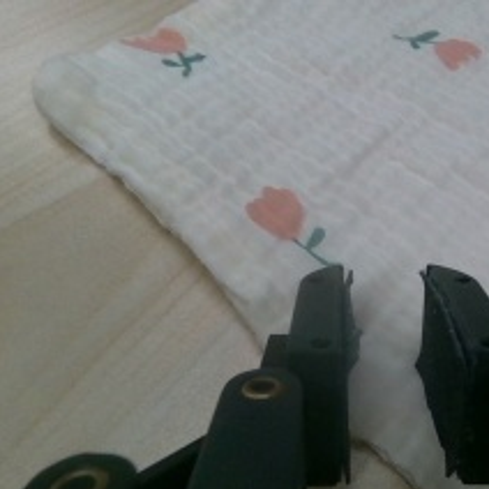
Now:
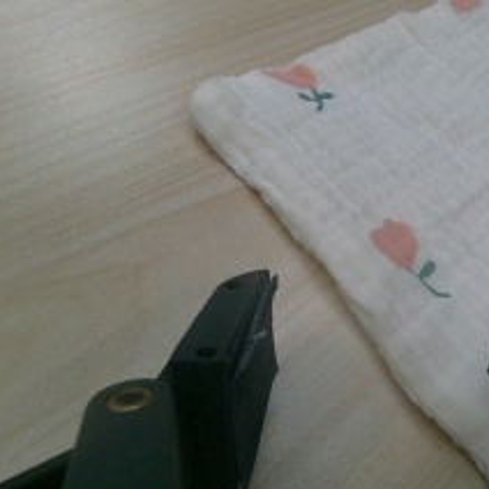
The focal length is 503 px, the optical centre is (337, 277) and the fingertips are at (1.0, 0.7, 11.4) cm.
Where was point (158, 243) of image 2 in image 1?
[7, 255]
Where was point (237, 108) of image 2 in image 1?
[88, 87]
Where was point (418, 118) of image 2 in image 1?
[305, 68]
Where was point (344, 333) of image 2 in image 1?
[226, 325]
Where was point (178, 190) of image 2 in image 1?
[29, 190]
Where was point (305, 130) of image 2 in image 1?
[169, 100]
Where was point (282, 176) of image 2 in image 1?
[141, 156]
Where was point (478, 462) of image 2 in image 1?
[380, 452]
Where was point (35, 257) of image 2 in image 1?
out of view
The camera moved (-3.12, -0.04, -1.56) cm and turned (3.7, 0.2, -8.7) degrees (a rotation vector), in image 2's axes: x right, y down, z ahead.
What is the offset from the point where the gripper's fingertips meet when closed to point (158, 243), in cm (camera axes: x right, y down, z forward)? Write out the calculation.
Same point in image 1: (7, 255)
Lens distortion: small
Corrected for the turn = (7, 255) rotated by (-3.7, -0.2, 8.7) degrees = (10, 238)
Parallax in x = 10 - 158 = -148 px
Pixels from centre = 10 - 337 = -327 px
Depth = (focal length * move right - pixels from centre * move ahead) / parallax = (503 * (-3.12) - (-327) * (-1.56)) / (-148) = (-1569.36 - 510.12) / (-148) = -2079.48 / (-148) = 14.1 cm
Right of the camera = (x - centre x) * depth / focal length = (158 - 337) * 14.1 / 503 = -5.0 cm
Down from the camera = (y - centre y) * depth / focal length = (243 - 277) * 14.1 / 503 = -1.0 cm
From the fingertips = (right, down, depth) - fingertips = (-5.0, -1.0, 14.1) - (1.0, 0.7, 11.4) = (-6.0, -1.7, 2.7) cm
Is that point where the fingertips would close? no
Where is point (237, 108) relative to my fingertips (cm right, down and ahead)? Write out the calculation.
Same point in image 1: (88, 87)
Lens distortion: small
Corrected for the turn = (88, 87) rotated by (-3.7, -0.2, 8.7) degrees = (120, 88)
Parallax in x = 120 - 237 = -117 px
Pixels from centre = 120 - 337 = -217 px
Depth = (focal length * move right - pixels from centre * move ahead) / parallax = (503 * (-3.12) - (-217) * (-1.56)) / (-117) = (-1569.36 - 338.52) / (-117) = -1907.88 / (-117) = 16.3 cm
Right of the camera = (x - centre x) * depth / focal length = (237 - 337) * 16.3 / 503 = -3.2 cm
Down from the camera = (y - centre y) * depth / focal length = (108 - 277) * 16.3 / 503 = -5.5 cm
From the fingertips = (right, down, depth) - fingertips = (-3.2, -5.5, 16.3) - (1.0, 0.7, 11.4) = (-4.2, -6.2, 4.9) cm
Is that point where the fingertips would close? no
